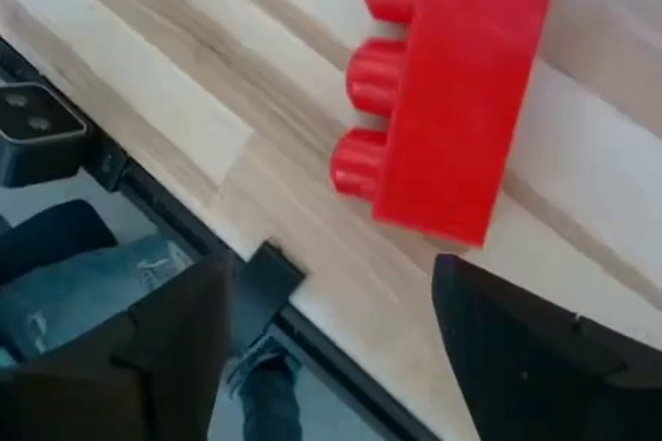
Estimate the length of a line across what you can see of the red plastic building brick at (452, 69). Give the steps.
Real size ≈ 5.3 cm
Edge pixels: (362, 45), (523, 88)
Size in the image = √((523 − 362)² + (88 − 45)²) = 167 px
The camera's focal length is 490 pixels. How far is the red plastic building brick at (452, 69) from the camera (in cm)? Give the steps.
Depth = focal length × real size / size in the image = 490 × 5.3 / 167 = 15.6 cm
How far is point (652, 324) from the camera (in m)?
0.165
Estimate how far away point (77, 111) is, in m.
0.251
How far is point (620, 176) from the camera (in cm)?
16.2
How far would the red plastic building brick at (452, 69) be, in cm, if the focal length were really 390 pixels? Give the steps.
Depth = focal length × real size / size in the image = 390 × 5.3 / 167 = 12.4 cm
